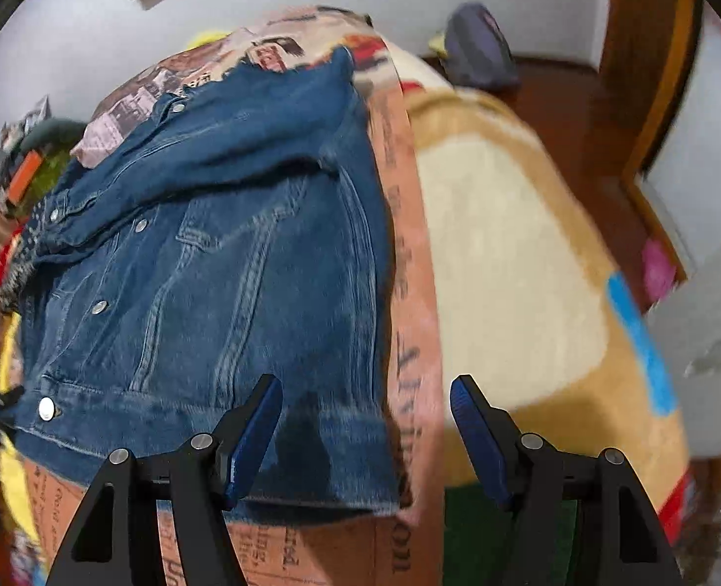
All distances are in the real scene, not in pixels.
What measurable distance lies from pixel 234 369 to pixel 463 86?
1.412m

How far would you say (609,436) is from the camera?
0.332 feet

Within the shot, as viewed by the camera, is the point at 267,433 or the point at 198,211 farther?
the point at 198,211

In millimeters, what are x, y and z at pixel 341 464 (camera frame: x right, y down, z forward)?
(-8, 70, 111)

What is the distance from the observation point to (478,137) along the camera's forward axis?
20.9 cm

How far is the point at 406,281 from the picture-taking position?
0.540ft

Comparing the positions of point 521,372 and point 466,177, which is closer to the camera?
point 521,372

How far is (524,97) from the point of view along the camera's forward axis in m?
1.029

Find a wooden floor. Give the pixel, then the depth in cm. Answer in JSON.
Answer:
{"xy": [570, 117], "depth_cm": 94.3}

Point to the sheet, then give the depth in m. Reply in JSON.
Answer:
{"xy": [408, 324], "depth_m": 0.154}

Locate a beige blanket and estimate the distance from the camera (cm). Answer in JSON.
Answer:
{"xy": [511, 275], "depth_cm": 15.6}

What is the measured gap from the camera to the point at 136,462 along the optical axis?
0.059 meters

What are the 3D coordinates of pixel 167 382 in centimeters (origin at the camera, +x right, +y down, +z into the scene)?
(-10.7, 4.8, 13.9)

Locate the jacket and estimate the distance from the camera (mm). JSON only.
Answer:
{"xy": [215, 275], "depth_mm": 182}

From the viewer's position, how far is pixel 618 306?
14.2 cm

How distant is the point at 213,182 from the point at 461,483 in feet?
0.911

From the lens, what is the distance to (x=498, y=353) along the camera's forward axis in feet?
0.448

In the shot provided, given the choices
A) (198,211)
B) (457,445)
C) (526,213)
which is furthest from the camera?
(198,211)

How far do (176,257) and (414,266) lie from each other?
0.168 m

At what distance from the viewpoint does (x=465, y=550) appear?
0.091m

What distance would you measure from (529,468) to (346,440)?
0.253ft
